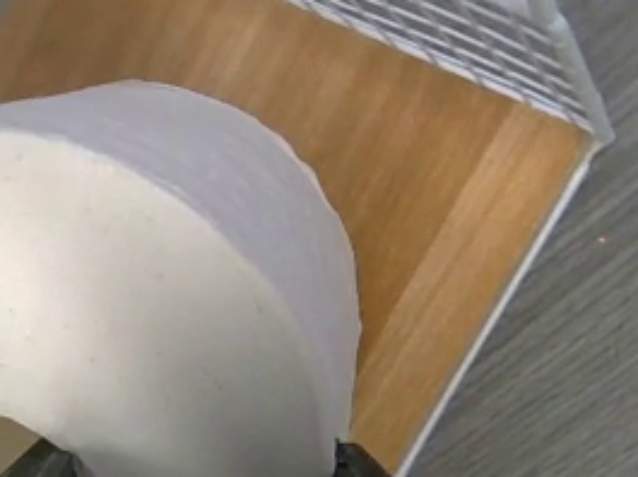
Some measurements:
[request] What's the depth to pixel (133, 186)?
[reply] about 121 millimeters
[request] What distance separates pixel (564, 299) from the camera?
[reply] about 236 millimeters
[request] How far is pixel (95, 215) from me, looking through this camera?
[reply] about 121 millimeters
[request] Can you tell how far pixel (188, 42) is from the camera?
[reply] about 277 millimeters
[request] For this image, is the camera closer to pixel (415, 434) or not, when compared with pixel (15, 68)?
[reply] yep
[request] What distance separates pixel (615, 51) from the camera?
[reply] about 244 millimeters
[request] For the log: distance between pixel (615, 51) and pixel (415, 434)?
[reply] about 106 millimeters
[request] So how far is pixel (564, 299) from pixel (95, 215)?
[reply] about 146 millimeters
